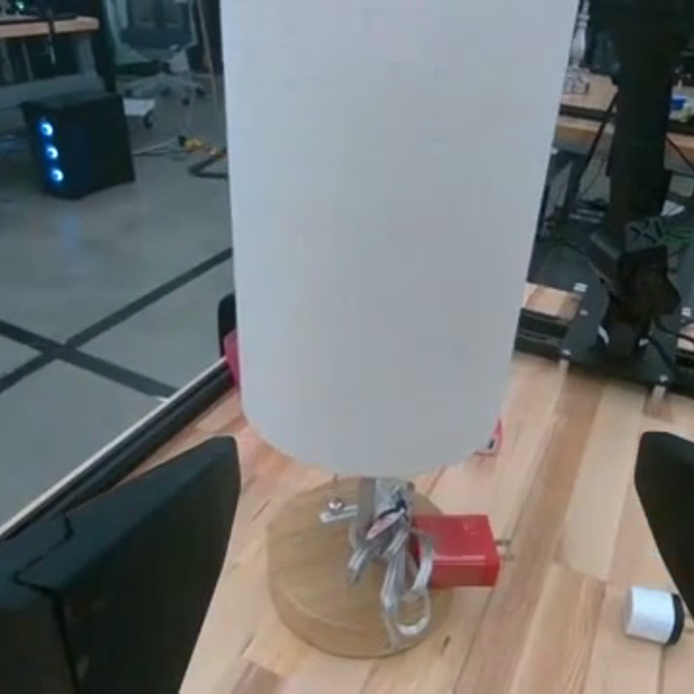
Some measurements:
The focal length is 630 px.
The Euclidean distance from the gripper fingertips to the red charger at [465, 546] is 35 cm.
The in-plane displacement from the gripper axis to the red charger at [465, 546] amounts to 4 cm right and 22 cm down.
